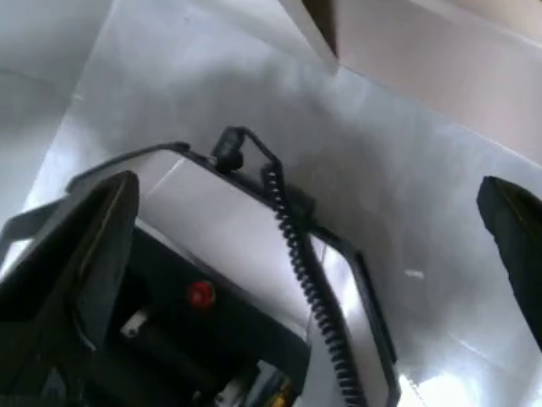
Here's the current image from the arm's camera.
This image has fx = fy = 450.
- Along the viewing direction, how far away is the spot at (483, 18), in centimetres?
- The spot at (483, 18) sits about 24.6 centimetres away.
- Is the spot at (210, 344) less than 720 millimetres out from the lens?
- yep
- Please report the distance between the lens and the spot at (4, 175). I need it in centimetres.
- 81.1 centimetres from the camera.
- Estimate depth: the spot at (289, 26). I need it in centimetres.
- Depth: 42.7 centimetres.
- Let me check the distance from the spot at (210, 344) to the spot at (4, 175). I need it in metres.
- It's about 0.537 metres.
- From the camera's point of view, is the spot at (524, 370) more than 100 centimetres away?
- nope
